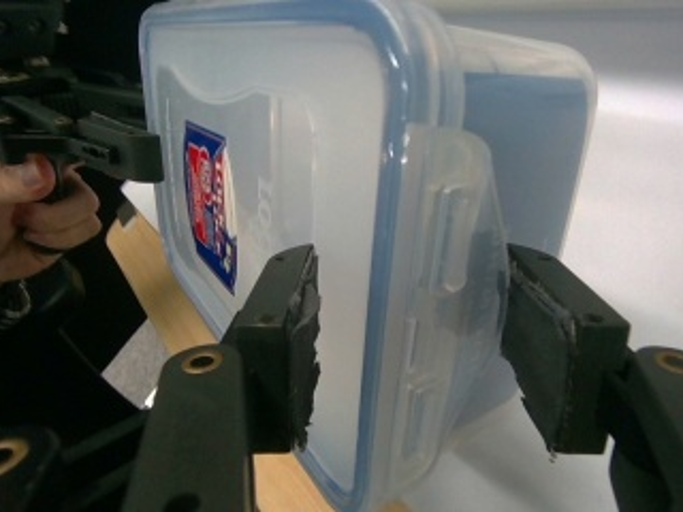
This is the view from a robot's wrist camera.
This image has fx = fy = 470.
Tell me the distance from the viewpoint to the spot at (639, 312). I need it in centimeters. Approx. 15.6 cm.
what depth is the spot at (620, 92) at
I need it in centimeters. Approx. 20.5 cm.
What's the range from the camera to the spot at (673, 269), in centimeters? Approx. 15.7 cm.
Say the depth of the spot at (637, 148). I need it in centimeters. Approx. 18.7 cm.
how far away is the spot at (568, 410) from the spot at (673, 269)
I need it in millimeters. Approx. 120 mm.
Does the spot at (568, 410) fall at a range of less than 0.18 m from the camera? Yes.
